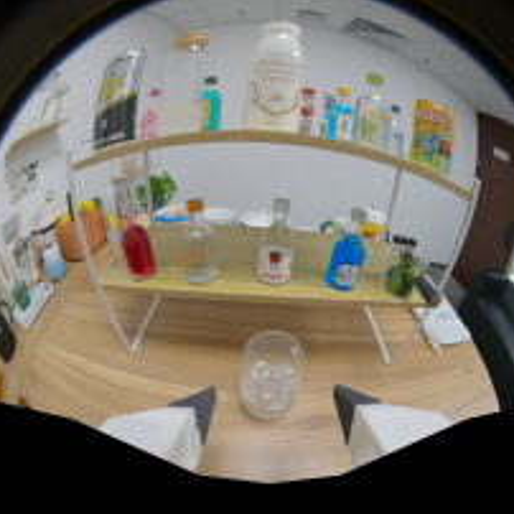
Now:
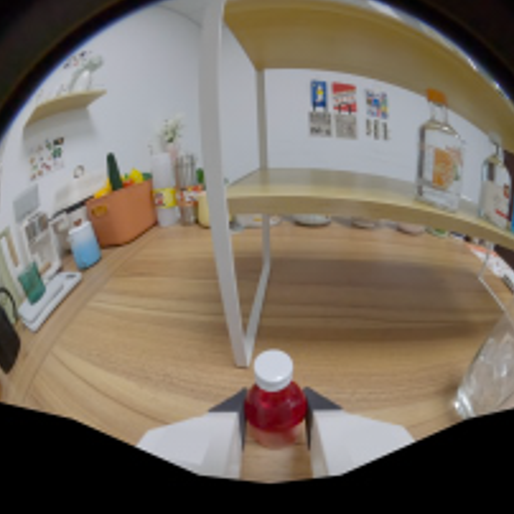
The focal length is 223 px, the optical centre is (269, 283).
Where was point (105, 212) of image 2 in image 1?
[68, 235]
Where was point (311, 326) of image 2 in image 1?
[173, 332]
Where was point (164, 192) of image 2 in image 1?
[110, 217]
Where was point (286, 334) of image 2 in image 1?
[158, 336]
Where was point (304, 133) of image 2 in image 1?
hidden
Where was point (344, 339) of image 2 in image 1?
[189, 342]
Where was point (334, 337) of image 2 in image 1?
[183, 340]
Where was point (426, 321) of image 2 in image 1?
hidden
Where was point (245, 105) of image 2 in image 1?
hidden
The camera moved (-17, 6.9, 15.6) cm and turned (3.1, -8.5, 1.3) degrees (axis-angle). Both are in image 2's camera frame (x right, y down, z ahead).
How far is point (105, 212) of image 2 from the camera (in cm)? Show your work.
Match in image 1: (68, 235)
Lens distortion: too large to triangulate
Depth ≈ 42.9 cm
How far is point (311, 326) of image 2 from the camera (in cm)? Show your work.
Match in image 1: (173, 332)
Lens distortion: too large to triangulate
Depth ≈ 25.0 cm
